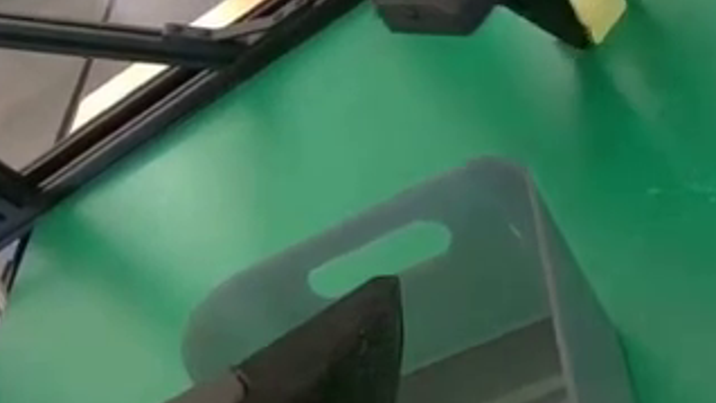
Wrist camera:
deeper object, the point at 374,95 vs the point at 185,64 = The point at 185,64
distance camera to the point at 174,273 = 46.2 centimeters
the point at 174,57 distance from viewpoint = 55.9 centimeters
farther from lens, the point at 651,169 or the point at 370,109 = The point at 370,109
the point at 591,363 distance to camera = 19.1 centimeters
